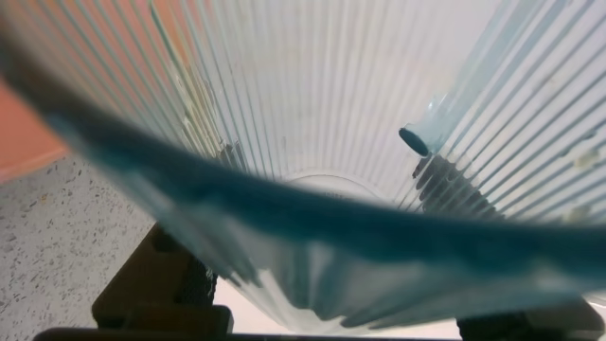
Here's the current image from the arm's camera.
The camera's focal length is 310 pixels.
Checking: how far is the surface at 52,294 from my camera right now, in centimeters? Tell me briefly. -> The surface at 52,294 sits 19.7 centimeters from the camera.
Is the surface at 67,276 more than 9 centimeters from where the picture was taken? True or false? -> True.
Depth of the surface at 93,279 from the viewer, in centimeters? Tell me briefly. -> Looking through the camera, the surface at 93,279 is about 23.8 centimeters away.
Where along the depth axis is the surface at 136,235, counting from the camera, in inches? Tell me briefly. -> Seen from the camera, the surface at 136,235 lies at a depth of 11.3 inches.
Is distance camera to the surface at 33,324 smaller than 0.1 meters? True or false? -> False.
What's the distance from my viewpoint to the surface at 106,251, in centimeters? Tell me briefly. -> The surface at 106,251 lies at roughly 24.5 centimeters from the camera.
